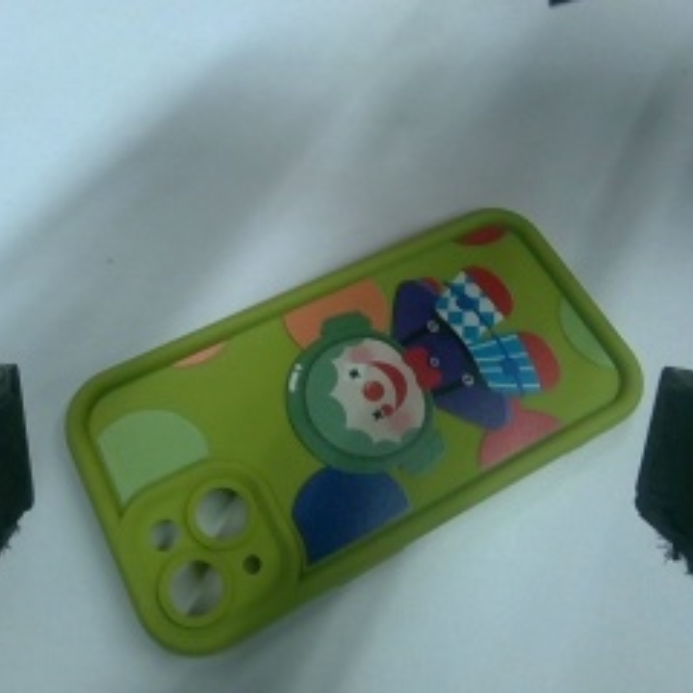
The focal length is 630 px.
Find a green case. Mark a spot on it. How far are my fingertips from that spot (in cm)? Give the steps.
Where the fingertips would meet: at (333, 382), depth ≈ 11.2 cm
Green case: at (284, 443), depth ≈ 16.1 cm
Forward = object depth - fingertip depth = 16.1 - 11.2 = 4.9 cm
Right of the fingertips ≈ -0.8 cm
Down from the fingertips ≈ 1.9 cm
Total distance = sqrt(forward^2 + right^2 + down^2) = sqrt(4.9^2 + (-0.8)^2 + 1.9^2) = 5.3 cm
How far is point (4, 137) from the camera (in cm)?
21.0
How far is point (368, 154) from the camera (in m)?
0.215
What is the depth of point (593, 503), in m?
0.169
